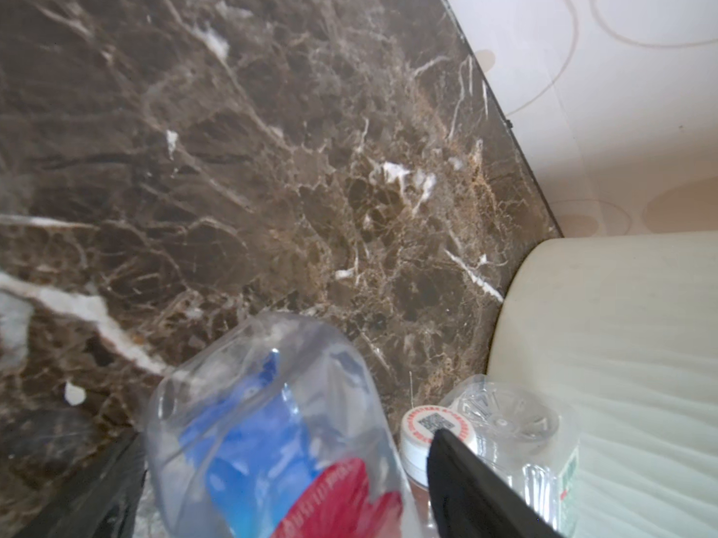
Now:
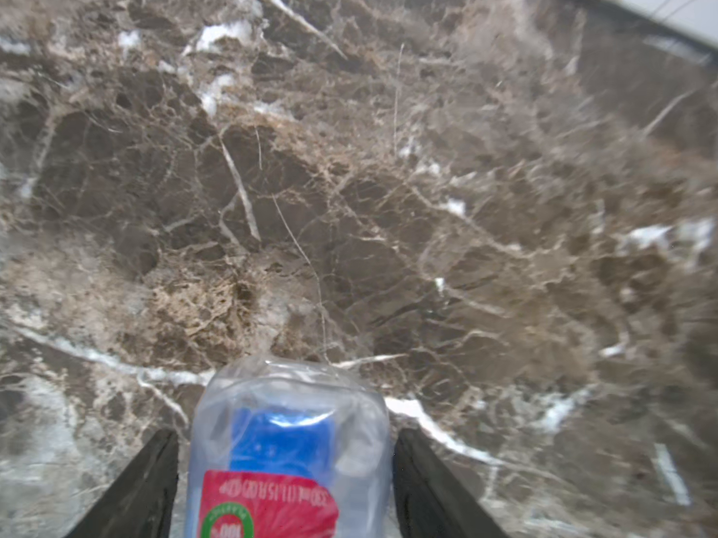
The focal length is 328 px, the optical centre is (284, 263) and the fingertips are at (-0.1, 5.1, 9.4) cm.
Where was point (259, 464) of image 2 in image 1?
out of view
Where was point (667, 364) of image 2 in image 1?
[381, 294]
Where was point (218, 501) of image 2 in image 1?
out of view
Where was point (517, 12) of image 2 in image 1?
out of view
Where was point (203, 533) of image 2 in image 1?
out of view
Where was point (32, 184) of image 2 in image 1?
out of view
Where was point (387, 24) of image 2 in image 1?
out of view
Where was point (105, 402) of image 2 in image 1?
out of view
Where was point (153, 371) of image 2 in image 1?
out of view
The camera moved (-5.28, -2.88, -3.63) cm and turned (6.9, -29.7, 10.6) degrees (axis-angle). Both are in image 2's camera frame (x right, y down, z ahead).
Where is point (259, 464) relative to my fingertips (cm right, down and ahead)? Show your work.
Same point in image 1: out of view, so can't triangulate
Depth by eye ≈ 7.6 cm
Right of the camera ≈ -0.6 cm
Down from the camera ≈ 4.4 cm
From the fingertips = (right, down, depth) - fingertips = (-0.6, 4.4, 7.6) - (-0.1, 5.1, 9.4) = (-0.5, -0.7, -1.8) cm
If I closed now, would that point be between the fingertips? maybe
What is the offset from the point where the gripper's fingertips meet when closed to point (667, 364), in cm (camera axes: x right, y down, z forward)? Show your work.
Same point in image 1: (381, 294)
Lens distortion: small
Without the rotation = (381, 294) rotated by (-6.9, 29.7, -10.6) degrees = (641, 309)
Parallax in y = 309 - 364 = -55 px
Pixels from centre = 309 - 263 = 46 px
Depth = (focal length * move down - pixels from centre * move ahead) / parallax = (328 * (-2.88) - 46 * (-3.63)) / (-55) = (-944.64 - (-166.98)) / (-55) = -777.66 / (-55) = 14.1 cm
Right of the camera ≈ 16.6 cm
Down from the camera ≈ 4.0 cm
From the fingertips = (right, down, depth) - fingertips = (16.6, 4.0, 14.1) - (-0.1, 5.1, 9.4) = (16.7, -1.1, 4.7) cm
If I closed now, would that point be between the fingertips? no
